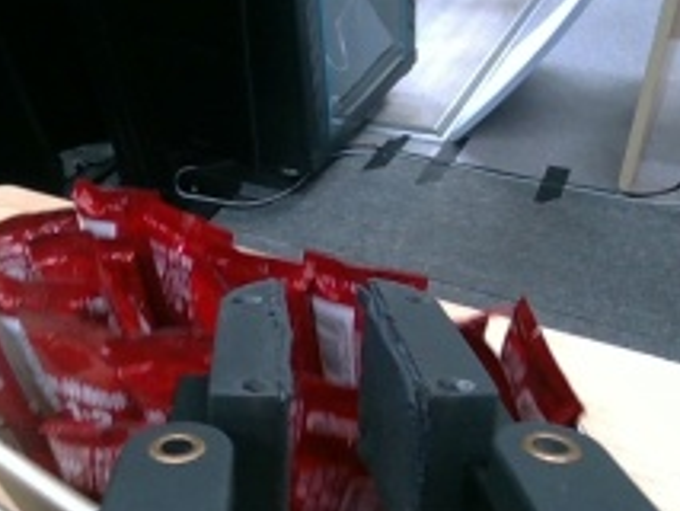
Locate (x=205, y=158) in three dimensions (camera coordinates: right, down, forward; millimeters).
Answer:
(-303, -217, 1546)

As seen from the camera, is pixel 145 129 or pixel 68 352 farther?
pixel 145 129

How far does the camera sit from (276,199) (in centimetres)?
158.4

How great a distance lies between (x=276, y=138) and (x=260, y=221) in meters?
0.18

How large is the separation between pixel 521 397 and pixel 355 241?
1.35 metres

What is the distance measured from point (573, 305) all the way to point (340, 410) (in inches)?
48.84

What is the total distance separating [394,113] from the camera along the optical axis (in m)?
1.85

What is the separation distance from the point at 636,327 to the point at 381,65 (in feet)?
3.06

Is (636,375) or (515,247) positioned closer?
(636,375)

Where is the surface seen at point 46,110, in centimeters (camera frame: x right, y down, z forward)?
(-61.9, -30.7, 142.0)

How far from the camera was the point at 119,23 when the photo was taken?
130.9 cm

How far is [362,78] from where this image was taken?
175.0cm

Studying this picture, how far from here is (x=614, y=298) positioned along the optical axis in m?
1.29

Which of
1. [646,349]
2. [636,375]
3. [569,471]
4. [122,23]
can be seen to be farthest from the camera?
[122,23]

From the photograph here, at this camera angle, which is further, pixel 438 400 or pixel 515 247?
pixel 515 247

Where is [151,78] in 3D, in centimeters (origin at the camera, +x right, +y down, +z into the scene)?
(-39.5, -36.9, 143.4)

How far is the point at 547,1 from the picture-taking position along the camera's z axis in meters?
2.33

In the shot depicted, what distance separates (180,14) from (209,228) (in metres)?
1.27

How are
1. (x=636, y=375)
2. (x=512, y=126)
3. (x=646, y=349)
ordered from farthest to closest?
(x=512, y=126) > (x=646, y=349) > (x=636, y=375)

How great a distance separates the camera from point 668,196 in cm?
151.1

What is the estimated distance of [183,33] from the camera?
1.34 meters

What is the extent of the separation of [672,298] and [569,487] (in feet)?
4.39

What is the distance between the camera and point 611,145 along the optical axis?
167.6 centimetres
